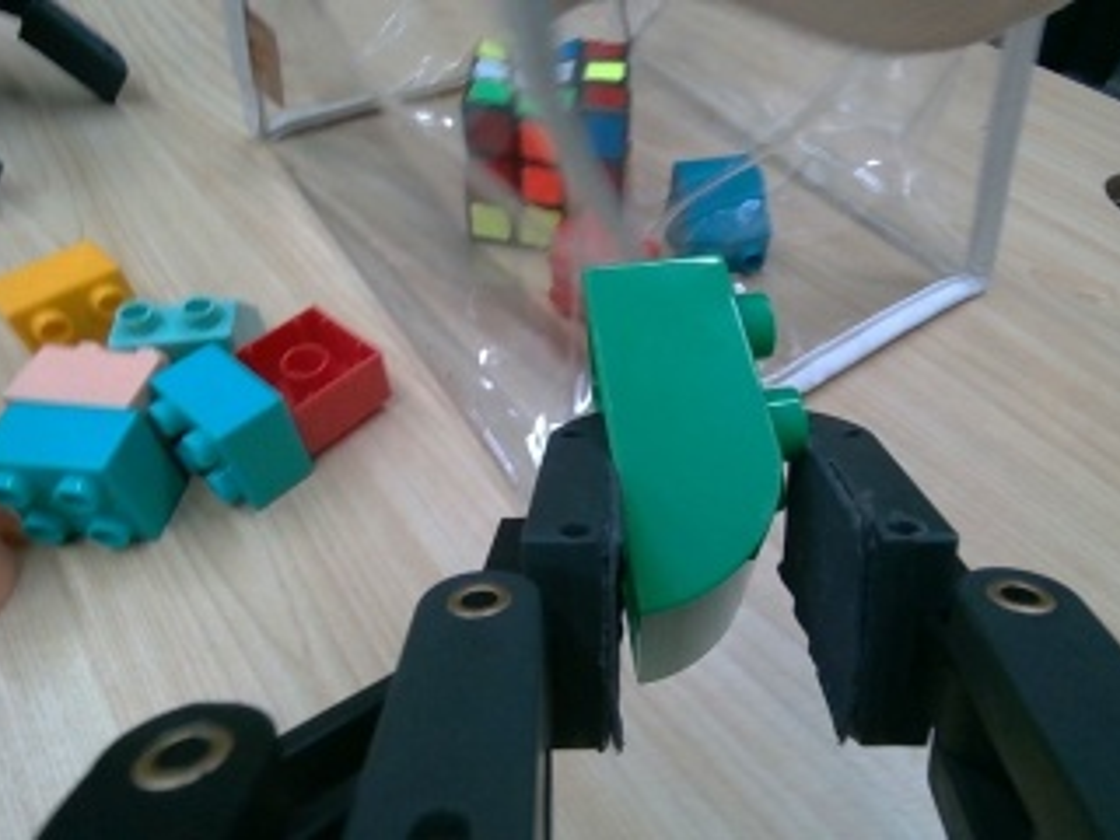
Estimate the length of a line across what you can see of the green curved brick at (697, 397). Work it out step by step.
True size ≈ 5.0 cm
Endpoints: (678, 259), (730, 623)
Size in the image = √((730 - 678)² + (623 - 259)²) = 368 px
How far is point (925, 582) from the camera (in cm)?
7.4
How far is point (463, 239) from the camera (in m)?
0.293
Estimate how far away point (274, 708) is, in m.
0.174
